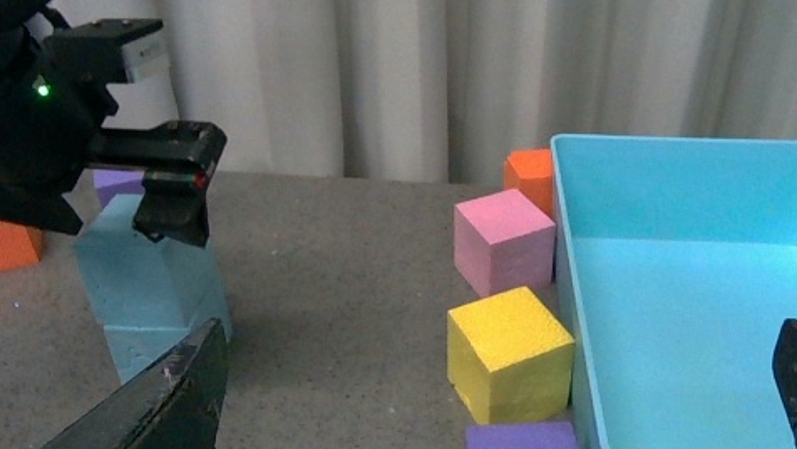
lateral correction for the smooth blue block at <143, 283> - left
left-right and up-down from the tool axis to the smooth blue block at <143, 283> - 18.1 cm left, 17.8 cm down
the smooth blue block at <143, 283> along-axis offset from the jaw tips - 23.6 cm
